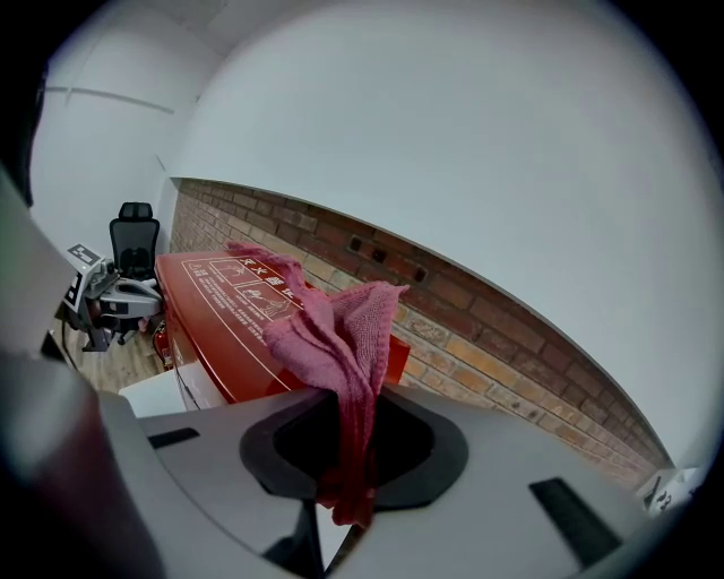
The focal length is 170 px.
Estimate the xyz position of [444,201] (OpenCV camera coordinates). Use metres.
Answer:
(0.141, -0.156, 0.253)

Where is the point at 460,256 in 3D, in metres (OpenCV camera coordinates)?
(0.166, -0.062, 0.256)

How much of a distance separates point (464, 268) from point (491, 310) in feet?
0.59

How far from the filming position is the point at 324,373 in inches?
3.17

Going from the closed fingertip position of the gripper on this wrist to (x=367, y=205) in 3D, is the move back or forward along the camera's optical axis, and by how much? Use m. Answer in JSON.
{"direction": "forward", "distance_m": 0.201}

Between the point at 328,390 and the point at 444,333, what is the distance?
0.40 meters

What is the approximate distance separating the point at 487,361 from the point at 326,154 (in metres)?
0.64

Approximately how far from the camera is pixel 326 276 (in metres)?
0.52

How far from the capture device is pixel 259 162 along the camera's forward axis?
0.41 m

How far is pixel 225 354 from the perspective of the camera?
116 millimetres

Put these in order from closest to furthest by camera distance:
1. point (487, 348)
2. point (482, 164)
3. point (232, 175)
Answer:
point (482, 164) → point (487, 348) → point (232, 175)

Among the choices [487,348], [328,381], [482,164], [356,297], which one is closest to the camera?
[328,381]

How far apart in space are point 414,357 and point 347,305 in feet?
1.34

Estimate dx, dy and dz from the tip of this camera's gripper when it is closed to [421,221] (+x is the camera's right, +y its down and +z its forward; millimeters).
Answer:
(111, -178, 167)

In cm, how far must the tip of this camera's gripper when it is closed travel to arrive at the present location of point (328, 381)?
2.9

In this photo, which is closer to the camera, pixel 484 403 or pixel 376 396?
pixel 376 396

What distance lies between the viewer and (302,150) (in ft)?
1.13

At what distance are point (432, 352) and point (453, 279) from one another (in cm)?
19.4

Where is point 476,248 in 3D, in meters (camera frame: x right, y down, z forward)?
(0.190, -0.074, 0.244)

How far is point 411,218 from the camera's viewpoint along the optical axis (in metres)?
0.28

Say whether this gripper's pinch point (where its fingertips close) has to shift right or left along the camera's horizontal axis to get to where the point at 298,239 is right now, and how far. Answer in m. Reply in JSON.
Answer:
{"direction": "left", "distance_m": 0.206}

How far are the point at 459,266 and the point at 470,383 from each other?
33.8 centimetres

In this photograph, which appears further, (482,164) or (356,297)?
(482,164)

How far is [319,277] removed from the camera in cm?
52.9

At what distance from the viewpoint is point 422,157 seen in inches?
9.93

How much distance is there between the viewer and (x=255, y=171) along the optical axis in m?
0.42

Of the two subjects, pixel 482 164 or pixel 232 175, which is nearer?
pixel 482 164
